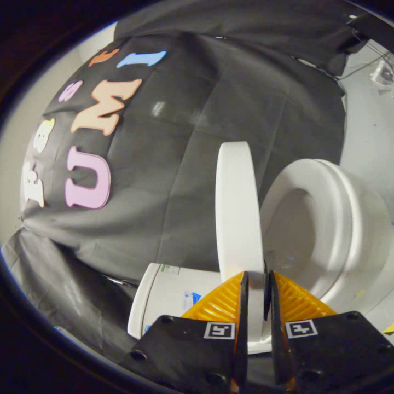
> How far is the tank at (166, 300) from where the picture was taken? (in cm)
It's roughly 37.5cm from the lens.
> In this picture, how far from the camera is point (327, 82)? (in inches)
It's about 22.1in away.
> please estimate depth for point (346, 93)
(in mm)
Depth: 503mm.
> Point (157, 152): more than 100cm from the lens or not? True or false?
false
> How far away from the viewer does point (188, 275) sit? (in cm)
Looks like 49.9cm.
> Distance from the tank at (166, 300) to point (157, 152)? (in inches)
approx 23.2in
